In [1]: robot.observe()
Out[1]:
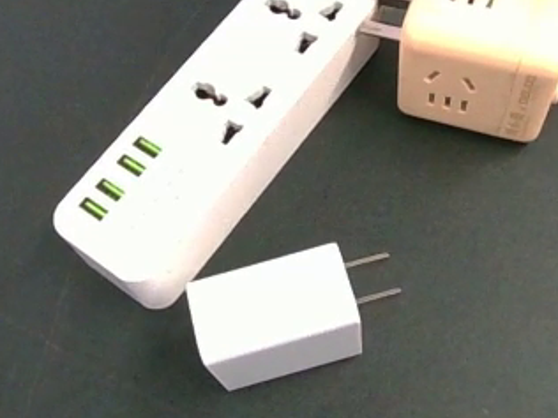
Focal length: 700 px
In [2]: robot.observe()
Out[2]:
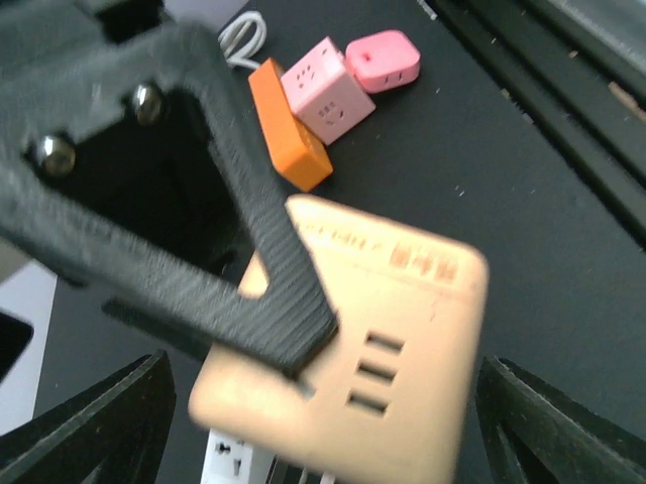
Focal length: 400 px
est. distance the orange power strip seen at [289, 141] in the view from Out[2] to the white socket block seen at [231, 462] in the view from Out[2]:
253 millimeters
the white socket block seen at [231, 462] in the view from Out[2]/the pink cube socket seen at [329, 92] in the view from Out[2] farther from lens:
the pink cube socket
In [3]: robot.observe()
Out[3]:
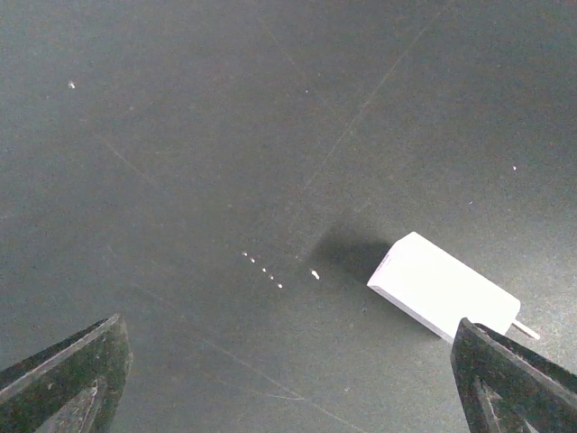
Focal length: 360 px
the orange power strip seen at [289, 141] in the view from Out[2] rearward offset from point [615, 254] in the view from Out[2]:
115 millimeters
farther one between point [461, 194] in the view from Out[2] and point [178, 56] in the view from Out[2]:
point [461, 194] in the view from Out[2]
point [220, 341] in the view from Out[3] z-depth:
197 millimeters
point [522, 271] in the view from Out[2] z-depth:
246 millimeters
